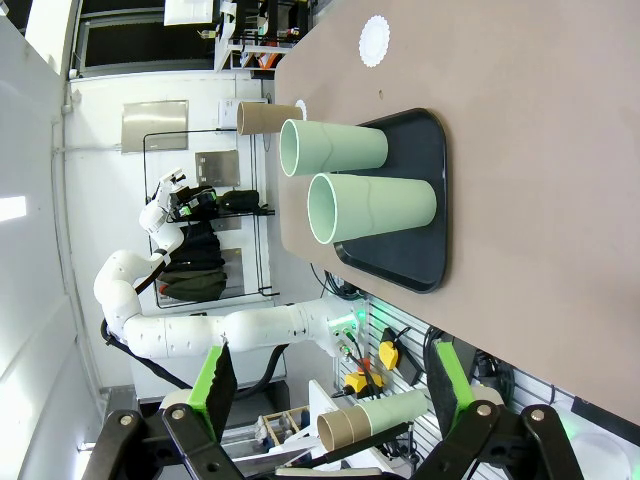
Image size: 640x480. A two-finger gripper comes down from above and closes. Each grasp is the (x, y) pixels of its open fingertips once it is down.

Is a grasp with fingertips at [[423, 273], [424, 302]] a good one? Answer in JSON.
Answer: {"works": true}

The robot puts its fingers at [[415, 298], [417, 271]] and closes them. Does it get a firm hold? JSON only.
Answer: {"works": true}

